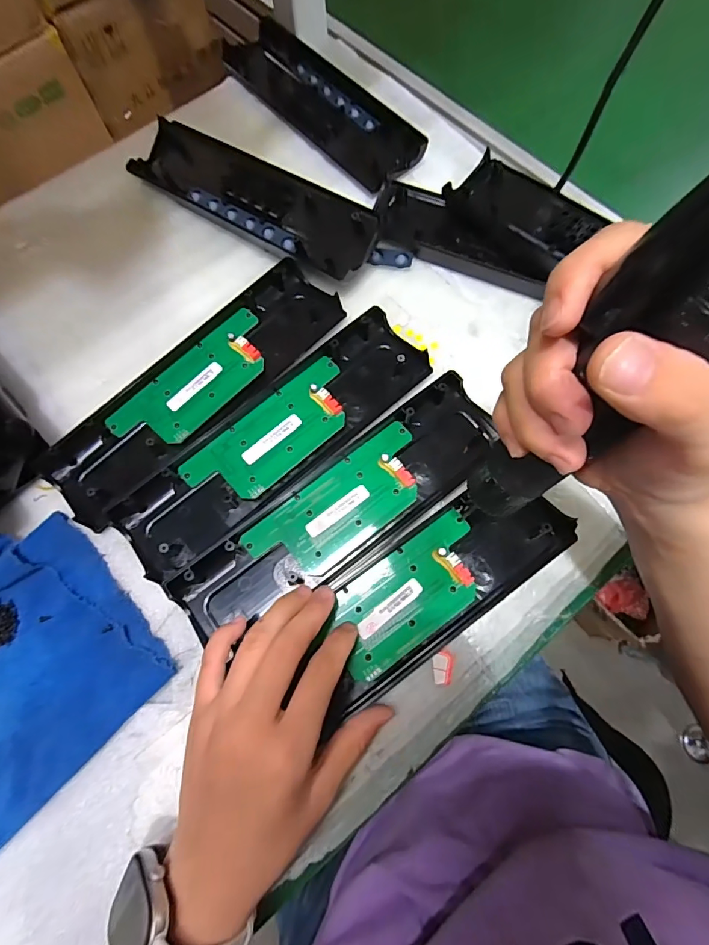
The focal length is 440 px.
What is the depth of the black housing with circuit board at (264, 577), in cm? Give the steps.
Edge pixels: (197, 634), (486, 411)
Physical size: about 25.2 cm
Apparent size = sqrt((486 - 197)^2 + (634 - 411)^2) = 365 px
Distance from the camera = focal length * physical size / apparent size = 440 * 25.2 / 365 = 30.4 cm
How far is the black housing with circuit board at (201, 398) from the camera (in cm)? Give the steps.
Edge pixels: (67, 503), (314, 285)
Physical size: about 24.9 cm
Apparent size = sqrt((314 - 67)^2 + (503 - 285)^2) = 329 px
Distance from the camera = focal length * physical size / apparent size = 440 * 24.9 / 329 = 33.3 cm
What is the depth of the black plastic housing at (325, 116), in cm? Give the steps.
Edge pixels: (224, 43), (394, 179)
Physical size: about 21.3 cm
Apparent size = sqrt((394 - 224)^2 + (179 - 43)^2) = 218 px
Distance from the camera = focal length * physical size / apparent size = 440 * 21.3 / 218 = 43.0 cm
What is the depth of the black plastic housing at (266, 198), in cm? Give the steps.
Edge pixels: (152, 146), (371, 252)
Physical size: about 21.4 cm
Apparent size = sqrt((371 - 152)^2 + (252 - 146)^2) = 243 px
Distance from the camera = focal length * physical size / apparent size = 440 * 21.4 / 243 = 38.7 cm
